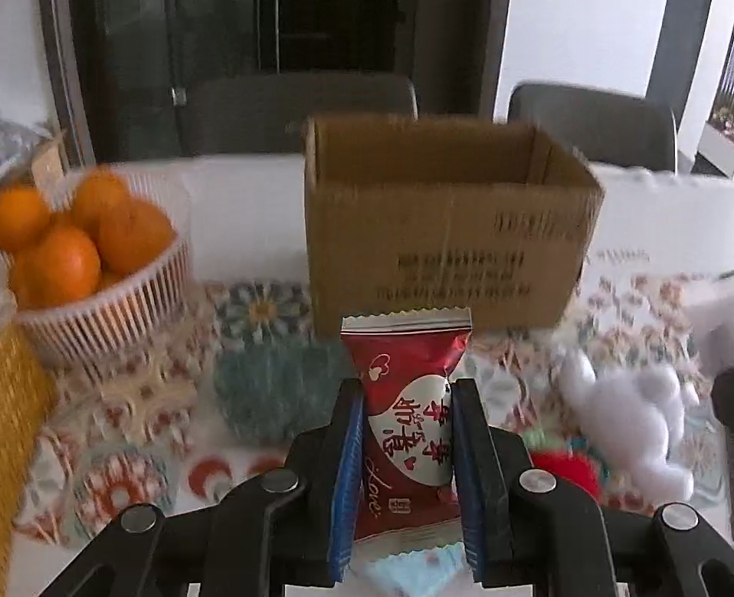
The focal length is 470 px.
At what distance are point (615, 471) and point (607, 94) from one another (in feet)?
2.333

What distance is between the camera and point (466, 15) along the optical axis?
1.437m

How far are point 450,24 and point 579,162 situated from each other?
4.583 feet

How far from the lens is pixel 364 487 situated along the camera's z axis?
0.110 metres

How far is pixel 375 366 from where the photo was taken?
4.63 inches

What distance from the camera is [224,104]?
2.194ft

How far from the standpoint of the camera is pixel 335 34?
9.380 ft

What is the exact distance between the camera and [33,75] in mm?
1241

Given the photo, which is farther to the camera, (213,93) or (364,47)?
(364,47)

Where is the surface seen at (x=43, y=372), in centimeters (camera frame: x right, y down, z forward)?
(-29.1, 6.9, 34.6)

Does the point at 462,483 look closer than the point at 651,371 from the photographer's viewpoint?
Yes

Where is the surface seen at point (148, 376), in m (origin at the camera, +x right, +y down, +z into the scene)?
(-0.193, 0.070, 0.380)

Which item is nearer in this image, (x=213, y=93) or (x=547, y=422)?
(x=547, y=422)

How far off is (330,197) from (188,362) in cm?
19.9

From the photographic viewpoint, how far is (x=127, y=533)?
2.63 inches

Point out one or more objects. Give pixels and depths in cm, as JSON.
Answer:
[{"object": "red snack packet", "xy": [408, 427], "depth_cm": 11.0}, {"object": "white fluffy toy", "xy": [629, 419], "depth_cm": 29.3}, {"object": "brown cardboard box", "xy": [441, 243], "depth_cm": 34.8}]

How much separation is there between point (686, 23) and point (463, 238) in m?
3.397

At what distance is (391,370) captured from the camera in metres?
0.116
